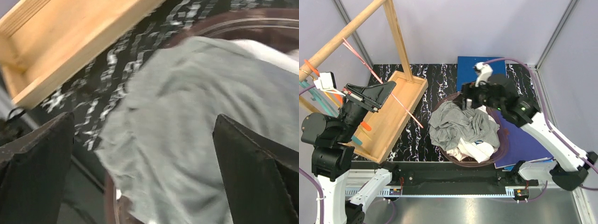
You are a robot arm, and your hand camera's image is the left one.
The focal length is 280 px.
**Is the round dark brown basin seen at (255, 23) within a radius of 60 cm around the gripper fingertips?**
yep

